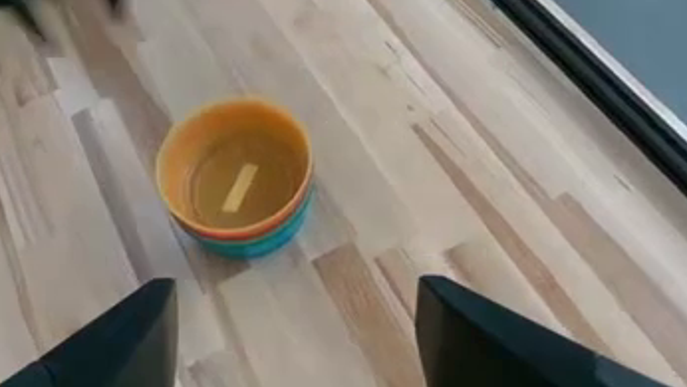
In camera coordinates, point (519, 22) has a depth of sixty-three centimetres.
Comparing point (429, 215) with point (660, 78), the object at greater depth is point (660, 78).
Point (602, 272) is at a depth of fifty-one centimetres.
